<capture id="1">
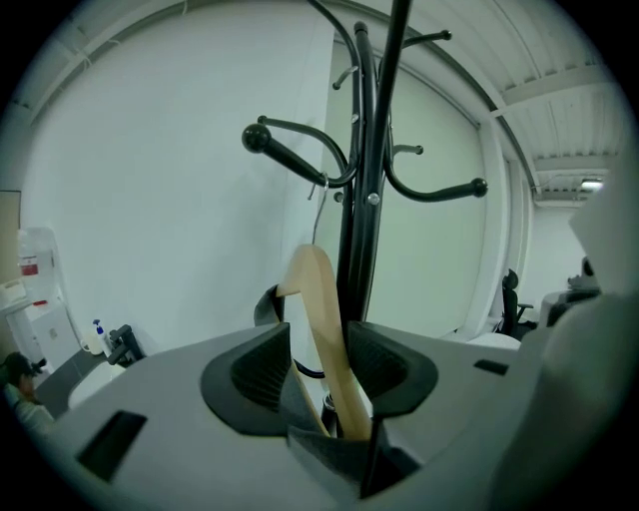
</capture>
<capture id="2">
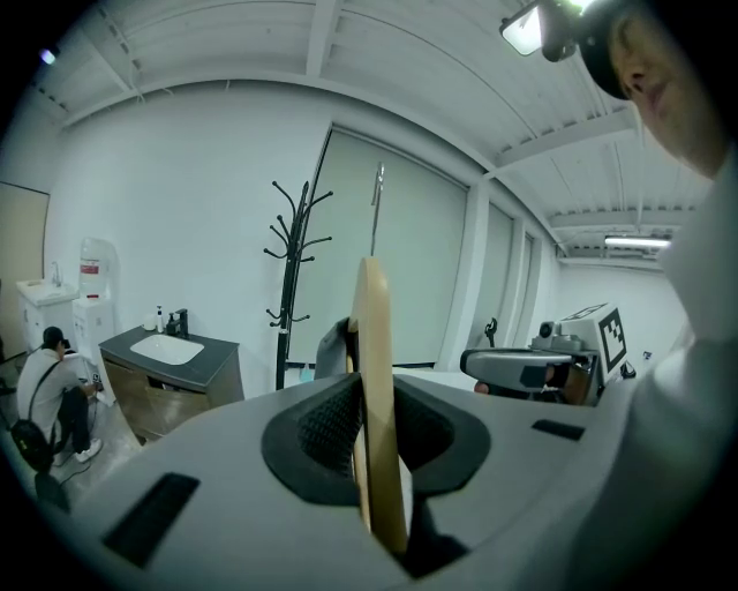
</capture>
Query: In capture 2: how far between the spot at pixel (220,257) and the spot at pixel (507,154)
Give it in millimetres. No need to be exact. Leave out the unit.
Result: 2644
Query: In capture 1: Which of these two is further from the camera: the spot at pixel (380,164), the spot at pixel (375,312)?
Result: spot at pixel (375,312)
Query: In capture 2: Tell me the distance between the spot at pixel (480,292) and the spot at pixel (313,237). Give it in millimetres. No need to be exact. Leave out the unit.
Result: 1917
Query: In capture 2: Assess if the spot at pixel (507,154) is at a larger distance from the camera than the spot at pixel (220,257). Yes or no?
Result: yes
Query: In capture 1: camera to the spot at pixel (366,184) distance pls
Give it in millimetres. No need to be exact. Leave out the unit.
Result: 145
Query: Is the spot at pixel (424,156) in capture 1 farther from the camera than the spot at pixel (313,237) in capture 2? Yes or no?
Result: no
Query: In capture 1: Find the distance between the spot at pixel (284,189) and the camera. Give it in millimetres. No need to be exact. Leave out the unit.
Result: 394
